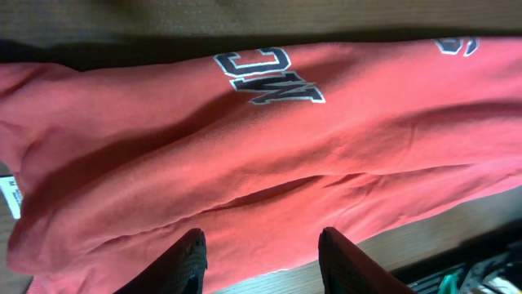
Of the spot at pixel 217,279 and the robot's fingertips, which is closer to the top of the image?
The robot's fingertips.
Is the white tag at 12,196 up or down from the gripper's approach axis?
Down.
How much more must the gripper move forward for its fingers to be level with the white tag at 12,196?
About 2.5 in.
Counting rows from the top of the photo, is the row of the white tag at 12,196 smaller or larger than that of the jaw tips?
Smaller.
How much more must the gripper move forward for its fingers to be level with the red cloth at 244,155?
About 2.0 in.
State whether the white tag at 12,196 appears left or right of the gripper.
Left.
